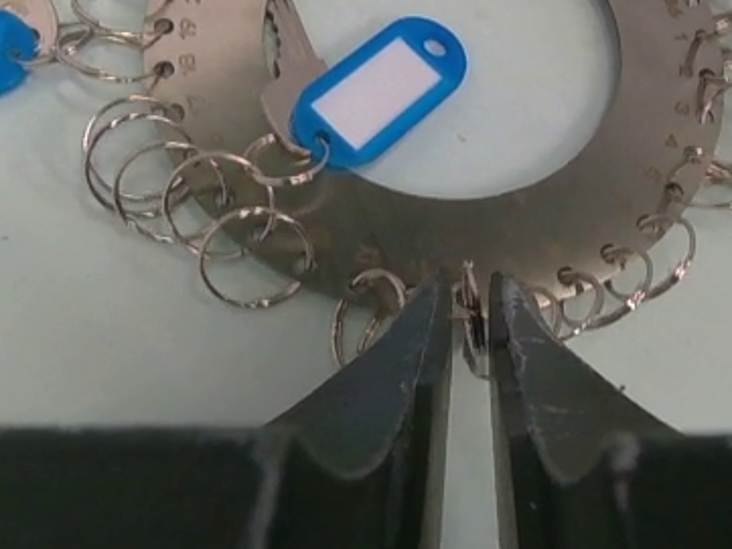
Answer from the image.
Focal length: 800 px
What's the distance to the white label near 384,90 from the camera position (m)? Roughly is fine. 0.18
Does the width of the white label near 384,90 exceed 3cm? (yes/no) no
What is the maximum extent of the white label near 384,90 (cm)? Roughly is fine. 3
